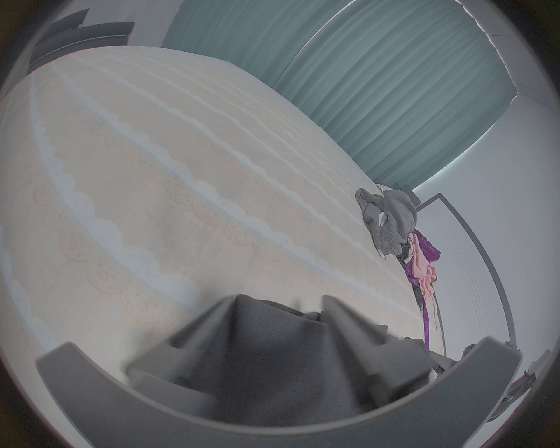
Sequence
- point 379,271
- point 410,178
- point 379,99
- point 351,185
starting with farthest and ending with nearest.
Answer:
point 410,178 → point 379,99 → point 351,185 → point 379,271

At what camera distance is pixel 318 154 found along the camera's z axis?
15.88 inches

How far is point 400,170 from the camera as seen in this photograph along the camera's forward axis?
4.096 ft

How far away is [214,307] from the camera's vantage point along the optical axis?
7.5 cm

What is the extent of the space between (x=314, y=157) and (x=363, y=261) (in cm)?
27.2

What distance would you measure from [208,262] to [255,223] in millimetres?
55

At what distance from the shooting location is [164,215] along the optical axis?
0.289 feet

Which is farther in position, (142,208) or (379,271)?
(379,271)

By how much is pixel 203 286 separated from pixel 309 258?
104 mm

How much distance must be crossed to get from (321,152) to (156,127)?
441 mm

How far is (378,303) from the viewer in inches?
7.61

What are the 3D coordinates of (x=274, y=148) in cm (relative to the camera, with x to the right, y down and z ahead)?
(-0.8, -12.9, 24.3)

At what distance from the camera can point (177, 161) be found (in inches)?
4.49

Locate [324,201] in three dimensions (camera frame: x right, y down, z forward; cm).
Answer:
(7.7, -3.8, 24.8)

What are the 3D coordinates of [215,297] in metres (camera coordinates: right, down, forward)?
(-0.039, 0.045, 0.083)

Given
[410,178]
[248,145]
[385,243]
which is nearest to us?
[248,145]

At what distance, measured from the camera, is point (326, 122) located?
1.17 metres

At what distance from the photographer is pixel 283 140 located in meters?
0.29

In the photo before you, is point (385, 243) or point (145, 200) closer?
point (145, 200)

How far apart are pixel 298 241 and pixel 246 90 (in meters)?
0.52

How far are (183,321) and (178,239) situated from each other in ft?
0.17

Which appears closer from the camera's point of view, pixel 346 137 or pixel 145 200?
pixel 145 200

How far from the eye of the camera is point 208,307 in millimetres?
78
